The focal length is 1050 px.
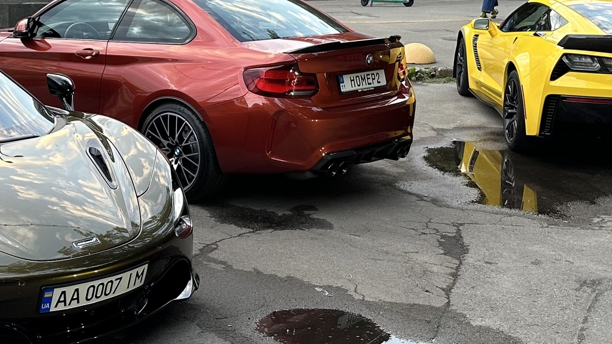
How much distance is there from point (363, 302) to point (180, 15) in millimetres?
2902

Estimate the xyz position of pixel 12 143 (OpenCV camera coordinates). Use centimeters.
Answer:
(-136, -13, 479)

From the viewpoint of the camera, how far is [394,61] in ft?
24.0

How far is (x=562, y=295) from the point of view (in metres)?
5.48

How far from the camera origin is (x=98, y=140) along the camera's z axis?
5053 millimetres

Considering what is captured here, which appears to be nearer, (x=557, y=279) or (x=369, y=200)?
(x=557, y=279)

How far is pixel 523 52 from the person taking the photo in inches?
355

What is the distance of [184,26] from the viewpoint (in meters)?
7.22

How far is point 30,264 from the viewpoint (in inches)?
155

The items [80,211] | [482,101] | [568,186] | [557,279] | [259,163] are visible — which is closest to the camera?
[80,211]

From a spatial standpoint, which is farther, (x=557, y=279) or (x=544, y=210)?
(x=544, y=210)

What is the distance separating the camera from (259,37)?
707 cm

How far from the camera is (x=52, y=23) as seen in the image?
805cm

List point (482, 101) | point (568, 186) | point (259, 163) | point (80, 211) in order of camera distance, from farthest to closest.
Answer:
point (482, 101), point (568, 186), point (259, 163), point (80, 211)

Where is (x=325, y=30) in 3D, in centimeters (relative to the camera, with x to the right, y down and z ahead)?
(14, -102, 751)

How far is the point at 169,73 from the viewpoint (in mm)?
7055

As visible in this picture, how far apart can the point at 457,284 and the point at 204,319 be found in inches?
55.8

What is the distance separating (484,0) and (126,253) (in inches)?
611

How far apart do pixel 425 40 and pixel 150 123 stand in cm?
997

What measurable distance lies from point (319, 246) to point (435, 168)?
2467 mm

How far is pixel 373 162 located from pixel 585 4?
8.43ft

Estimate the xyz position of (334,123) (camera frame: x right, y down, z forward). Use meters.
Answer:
(0.18, -0.31, 6.76)

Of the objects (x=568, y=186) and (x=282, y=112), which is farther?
(x=568, y=186)
